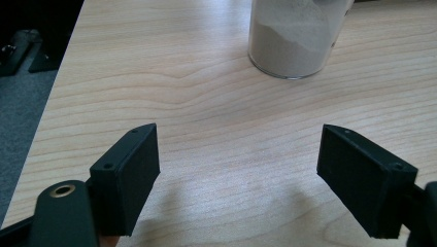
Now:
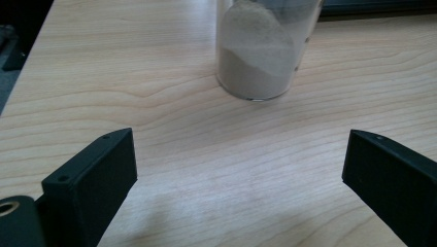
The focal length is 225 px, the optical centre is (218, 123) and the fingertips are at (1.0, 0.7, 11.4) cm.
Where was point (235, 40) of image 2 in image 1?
[270, 18]
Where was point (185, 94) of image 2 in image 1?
[220, 74]
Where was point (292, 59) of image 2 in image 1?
[327, 36]
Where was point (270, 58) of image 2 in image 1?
[305, 35]
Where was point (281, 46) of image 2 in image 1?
[316, 24]
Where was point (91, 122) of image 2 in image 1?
[131, 102]
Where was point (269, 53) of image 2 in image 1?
[304, 30]
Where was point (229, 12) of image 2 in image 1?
out of view
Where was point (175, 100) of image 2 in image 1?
[211, 80]
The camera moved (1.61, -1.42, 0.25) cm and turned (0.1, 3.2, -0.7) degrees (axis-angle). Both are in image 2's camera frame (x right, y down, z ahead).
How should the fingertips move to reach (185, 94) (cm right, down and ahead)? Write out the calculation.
Same point in image 1: (220, 74)
Lens distortion: small
With the camera's turn undone = (220, 74) rotated by (-0.1, -3.2, 0.7) degrees = (208, 74)
Shift in x = 208 - 185 = 23 px
Pixels from centre = 208 - 218 = -10 px
Depth = (focal length × move right - pixels from centre × move ahead) / shift = (225 × 1.61 - (-10) × 0.25) / 23 = (362.25 - (-2.5)) / 23 = 364.75 / 23 = 15.9 cm
Right of the camera = (x - centre x) × depth / focal length = (185 - 218) × 15.9 / 225 = -2.3 cm
Down from the camera = (y - centre y) × depth / focal length = (94 - 123) × 15.9 / 225 = -2.0 cm
From the fingertips = (right, down, depth) - fingertips = (-2.3, -2.0, 15.9) - (1.0, 0.7, 11.4) = (-3.3, -2.7, 4.5) cm
Between the fingers? no
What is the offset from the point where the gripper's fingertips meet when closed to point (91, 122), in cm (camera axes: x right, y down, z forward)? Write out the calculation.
Same point in image 1: (131, 102)
Lens distortion: small
With the camera's turn undone = (131, 102) rotated by (-0.1, -3.2, 0.7) degrees = (117, 101)
Shift in x = 117 - 91 = 26 px
Pixels from centre = 117 - 218 = -101 px
Depth = (focal length × move right - pixels from centre × move ahead) / shift = (225 × 1.61 - (-101) × 0.25) / 26 = (362.25 - (-25.25)) / 26 = 387.5 / 26 = 14.9 cm
Right of the camera = (x - centre x) × depth / focal length = (91 - 218) × 14.9 / 225 = -8.4 cm
Down from the camera = (y - centre y) × depth / focal length = (122 - 123) × 14.9 / 225 = -0.1 cm
From the fingertips = (right, down, depth) - fingertips = (-8.4, -0.1, 14.9) - (1.0, 0.7, 11.4) = (-9.4, -0.8, 3.5) cm
Between the fingers? no
